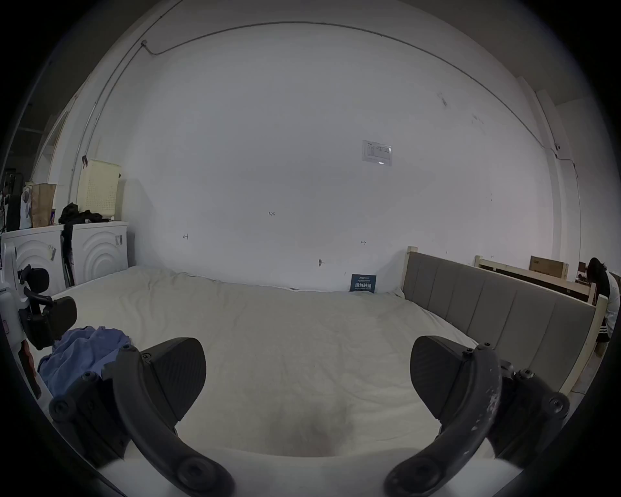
Find the distance between the spot at 235,156 and the camera. Report lengths in meters. -> 1.077 meters.
what's the real distance the spot at 270,227 to the spot at 304,193
Report lengths in meters. -> 0.301 meters.
Does the gap between the lens and the spot at 304,193 exceed 0.6 meters? (Y/N) -> Y.
Does the spot at 191,197 fall at a range of less than 0.57 meters from the camera? (Y/N) -> N.
Work out whether the spot at 256,216 or the spot at 412,321 is the more distant one. -> The spot at 256,216.
